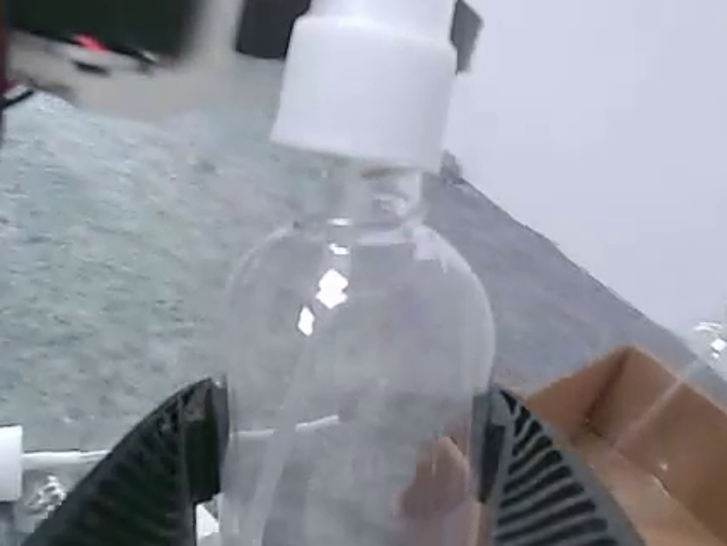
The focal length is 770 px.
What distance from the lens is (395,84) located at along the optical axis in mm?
92

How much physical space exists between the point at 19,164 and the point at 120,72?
12.71 inches

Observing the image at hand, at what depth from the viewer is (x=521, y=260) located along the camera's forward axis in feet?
1.798

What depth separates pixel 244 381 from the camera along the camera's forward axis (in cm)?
11.3

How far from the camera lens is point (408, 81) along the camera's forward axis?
3.65 inches

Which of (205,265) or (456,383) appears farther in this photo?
(205,265)

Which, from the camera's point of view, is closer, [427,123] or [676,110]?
[427,123]

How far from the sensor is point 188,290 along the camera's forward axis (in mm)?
362

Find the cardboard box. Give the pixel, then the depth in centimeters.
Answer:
(703, 492), 34.3 centimeters

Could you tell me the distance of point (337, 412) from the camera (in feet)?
0.354

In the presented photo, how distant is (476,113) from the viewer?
1.919ft

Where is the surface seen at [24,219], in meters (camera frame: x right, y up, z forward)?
(-0.161, 0.026, 0.368)

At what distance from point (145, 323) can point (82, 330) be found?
0.026m

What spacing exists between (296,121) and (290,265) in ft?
0.073

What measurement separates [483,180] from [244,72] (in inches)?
18.86

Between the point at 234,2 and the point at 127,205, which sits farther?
the point at 127,205

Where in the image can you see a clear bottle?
(359,331)

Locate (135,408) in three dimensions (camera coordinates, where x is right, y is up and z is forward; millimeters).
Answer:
(-85, -50, 290)

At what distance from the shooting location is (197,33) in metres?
0.116
